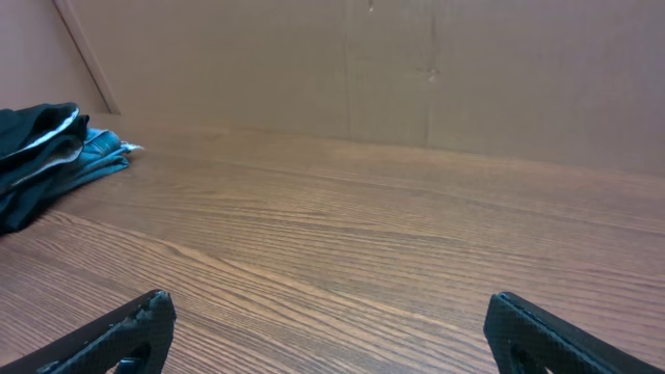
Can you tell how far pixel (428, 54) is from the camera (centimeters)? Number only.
53.6
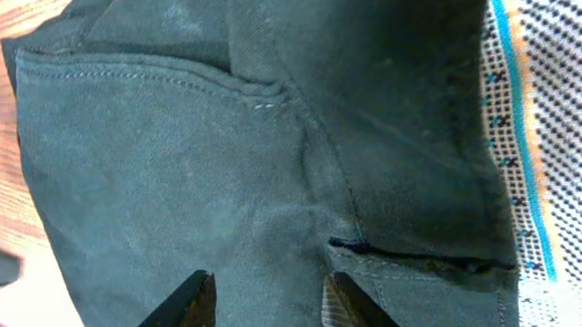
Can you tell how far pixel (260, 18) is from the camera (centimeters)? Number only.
12.8
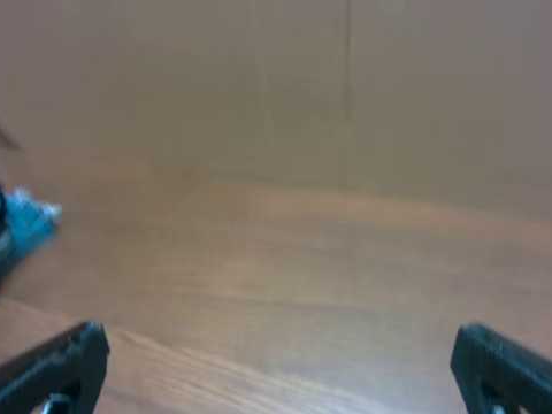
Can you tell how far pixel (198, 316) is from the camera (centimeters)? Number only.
53.2
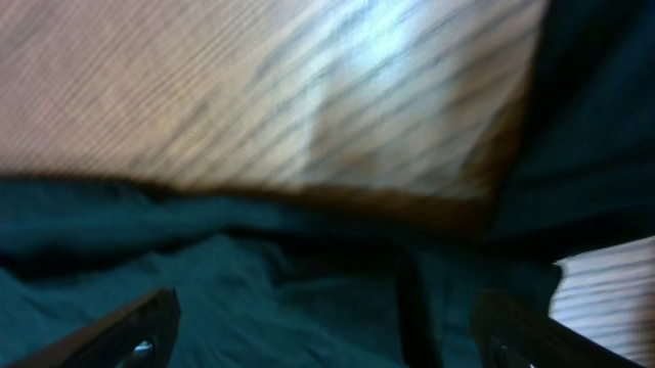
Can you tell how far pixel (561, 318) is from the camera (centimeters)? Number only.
15.9
